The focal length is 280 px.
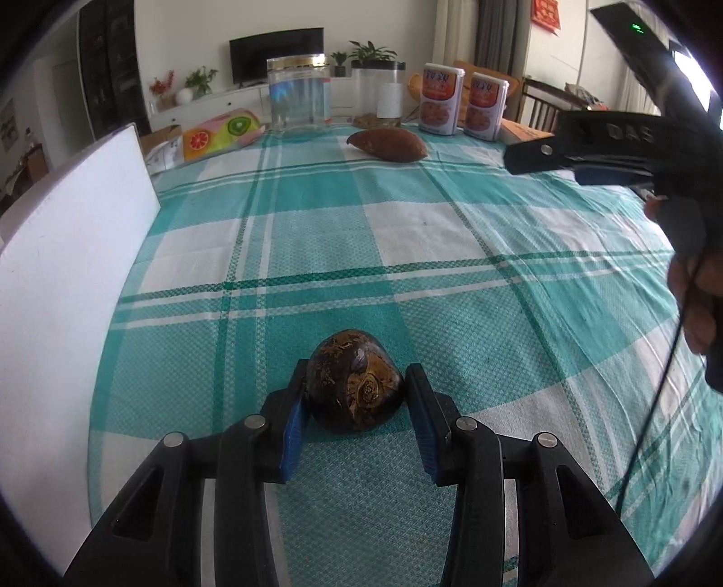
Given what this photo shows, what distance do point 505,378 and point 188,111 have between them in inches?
115.80

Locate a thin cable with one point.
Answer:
(653, 407)

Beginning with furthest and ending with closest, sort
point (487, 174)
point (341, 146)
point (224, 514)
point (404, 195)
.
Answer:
point (341, 146)
point (487, 174)
point (404, 195)
point (224, 514)

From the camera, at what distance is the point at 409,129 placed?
0.38 metres

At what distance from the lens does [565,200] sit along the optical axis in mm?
264

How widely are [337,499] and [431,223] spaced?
18.9cm

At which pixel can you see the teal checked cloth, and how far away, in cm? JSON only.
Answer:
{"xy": [406, 253], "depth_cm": 18.0}

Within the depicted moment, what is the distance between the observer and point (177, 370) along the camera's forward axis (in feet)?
0.40

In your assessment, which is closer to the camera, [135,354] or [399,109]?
[135,354]

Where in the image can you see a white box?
(68, 271)

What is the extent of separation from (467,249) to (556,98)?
2.42m

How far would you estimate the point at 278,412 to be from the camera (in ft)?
0.26

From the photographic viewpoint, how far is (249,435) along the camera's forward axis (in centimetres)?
6.7

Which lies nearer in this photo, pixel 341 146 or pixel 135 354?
pixel 135 354

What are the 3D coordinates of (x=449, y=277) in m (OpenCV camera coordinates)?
(0.057, -0.014, 0.168)

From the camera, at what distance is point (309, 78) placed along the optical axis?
0.28 metres

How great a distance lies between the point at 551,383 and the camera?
0.12 m

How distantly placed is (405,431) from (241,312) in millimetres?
105

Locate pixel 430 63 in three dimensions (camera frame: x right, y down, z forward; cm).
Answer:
(11.0, -35.6, 30.0)

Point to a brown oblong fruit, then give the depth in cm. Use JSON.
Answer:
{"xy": [388, 145], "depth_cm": 26.7}

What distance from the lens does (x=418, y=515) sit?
0.08 metres
